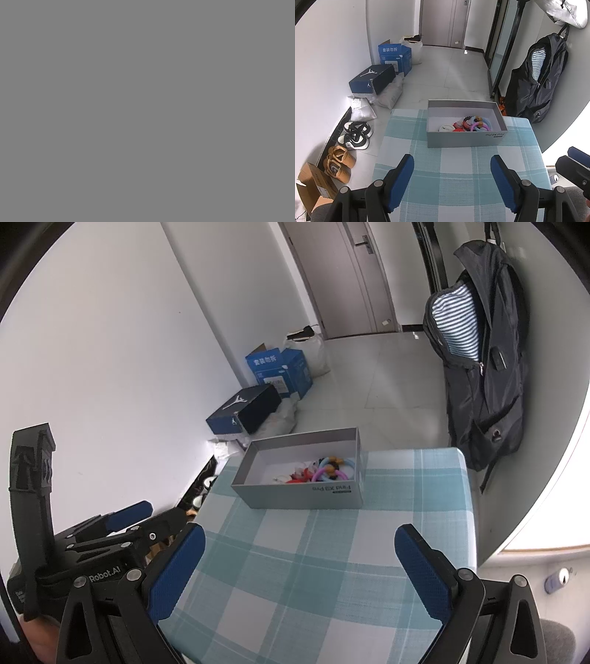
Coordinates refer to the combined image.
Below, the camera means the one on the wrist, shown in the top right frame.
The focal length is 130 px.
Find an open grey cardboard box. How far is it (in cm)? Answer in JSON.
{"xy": [464, 138], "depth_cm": 27.4}
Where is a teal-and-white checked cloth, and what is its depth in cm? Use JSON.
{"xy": [458, 183], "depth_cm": 24.9}
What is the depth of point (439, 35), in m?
1.927
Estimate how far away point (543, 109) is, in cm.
44.1
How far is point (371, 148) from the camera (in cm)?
69.4
